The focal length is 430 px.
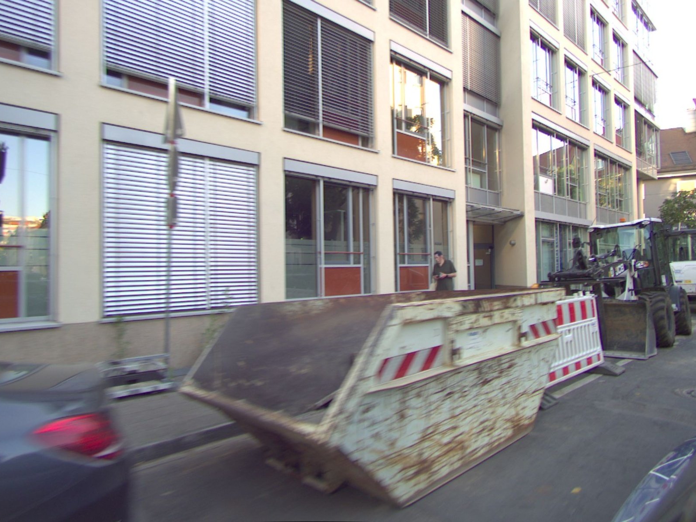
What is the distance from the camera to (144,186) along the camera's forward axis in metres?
6.23

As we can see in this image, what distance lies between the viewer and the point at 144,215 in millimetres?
6212

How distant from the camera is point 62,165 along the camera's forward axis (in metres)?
5.43

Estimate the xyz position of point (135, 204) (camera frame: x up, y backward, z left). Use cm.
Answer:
(80, -615, 314)

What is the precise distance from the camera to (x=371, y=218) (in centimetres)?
979

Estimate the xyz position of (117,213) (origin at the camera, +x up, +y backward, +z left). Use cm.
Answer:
(65, -597, 331)

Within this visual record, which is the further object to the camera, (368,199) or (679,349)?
(368,199)

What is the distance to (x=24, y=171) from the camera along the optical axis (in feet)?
17.2

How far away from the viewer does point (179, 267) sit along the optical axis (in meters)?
6.59

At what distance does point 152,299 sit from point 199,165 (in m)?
2.16

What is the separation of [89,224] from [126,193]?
2.24 ft

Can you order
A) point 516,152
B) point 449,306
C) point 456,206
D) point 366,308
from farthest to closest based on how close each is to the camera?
1. point 516,152
2. point 456,206
3. point 449,306
4. point 366,308

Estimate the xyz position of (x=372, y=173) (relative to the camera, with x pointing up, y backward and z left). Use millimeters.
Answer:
(1860, -9602, -532)

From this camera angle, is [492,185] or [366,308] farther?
[492,185]

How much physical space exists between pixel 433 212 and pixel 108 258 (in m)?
7.90

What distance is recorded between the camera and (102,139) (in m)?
5.84

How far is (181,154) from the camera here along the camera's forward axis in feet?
21.7

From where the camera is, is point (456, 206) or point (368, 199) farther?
point (456, 206)

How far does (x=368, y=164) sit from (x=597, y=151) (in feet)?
48.1

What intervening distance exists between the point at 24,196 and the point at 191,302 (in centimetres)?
262

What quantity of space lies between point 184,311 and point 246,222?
185 centimetres

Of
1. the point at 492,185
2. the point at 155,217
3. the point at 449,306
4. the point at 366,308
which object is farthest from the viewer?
the point at 492,185

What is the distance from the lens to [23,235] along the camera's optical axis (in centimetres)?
527
